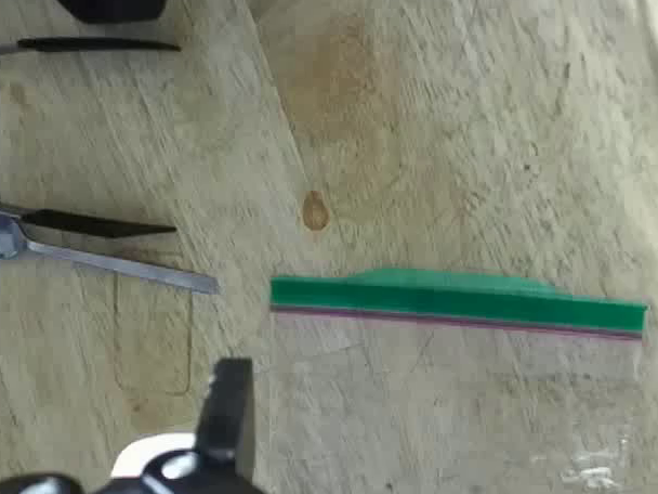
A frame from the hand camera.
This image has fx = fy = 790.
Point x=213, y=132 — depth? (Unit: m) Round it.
Maybe 0.38 metres.
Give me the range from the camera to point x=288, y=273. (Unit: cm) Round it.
Point x=288, y=273 sits about 38 centimetres away.
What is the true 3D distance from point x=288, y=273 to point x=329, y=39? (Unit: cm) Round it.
Close to 11 centimetres.
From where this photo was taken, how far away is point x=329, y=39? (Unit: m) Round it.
The camera is 0.36 metres from point x=329, y=39.
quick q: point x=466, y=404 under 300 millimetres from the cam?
no
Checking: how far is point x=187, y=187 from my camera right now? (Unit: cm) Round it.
Depth: 39 centimetres.
